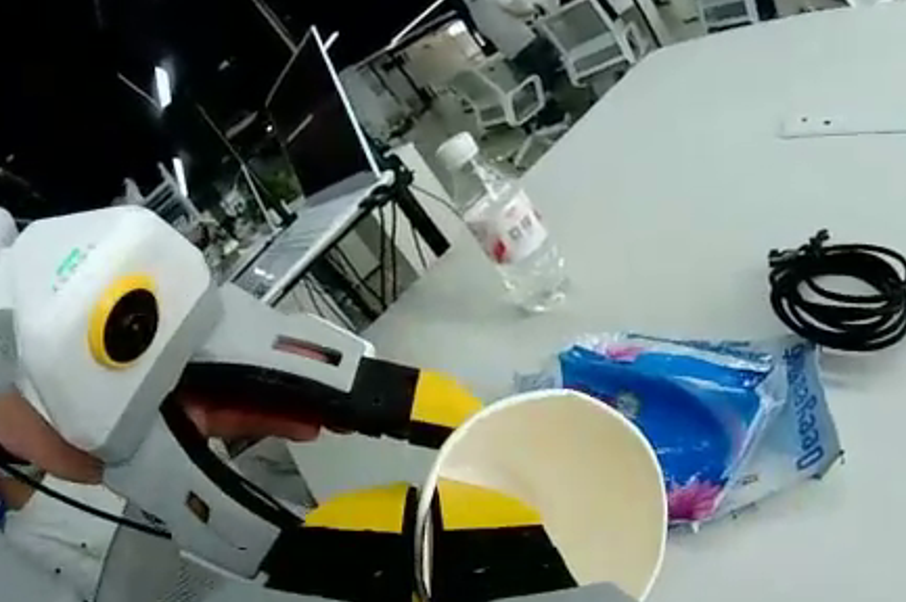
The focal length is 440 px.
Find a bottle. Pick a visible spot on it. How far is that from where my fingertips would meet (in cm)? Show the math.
Where the fingertips would meet: at (446, 465), depth ≈ 12.8 cm
Bottle: at (488, 197), depth ≈ 35.5 cm
Forward = object depth - fingertip depth = 35.5 - 12.8 = 22.7 cm
Right of the fingertips ≈ 5.4 cm
Down from the fingertips ≈ -12.7 cm
Total distance = √(forward² + right² + down²) = √(22.7² + 5.4² + (-12.7)²) = 26.6 cm
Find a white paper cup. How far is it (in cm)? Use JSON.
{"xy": [559, 452], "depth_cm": 12.1}
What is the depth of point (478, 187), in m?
0.36
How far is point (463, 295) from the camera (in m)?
0.53
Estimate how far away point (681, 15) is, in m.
3.80
